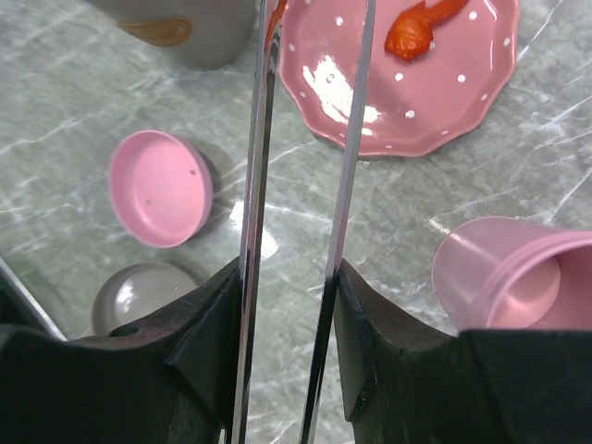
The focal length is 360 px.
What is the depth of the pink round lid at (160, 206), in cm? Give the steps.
Actual span: about 11.1 cm
Edges: (160, 132), (160, 247)
Span in pixels = 247 - 132 = 115 px
Depth = focal length * actual span / span in pixels = 360 * 11.1 / 115 = 34.7 cm
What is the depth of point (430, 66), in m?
0.311
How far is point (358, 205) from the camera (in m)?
0.341
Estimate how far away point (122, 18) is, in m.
0.253
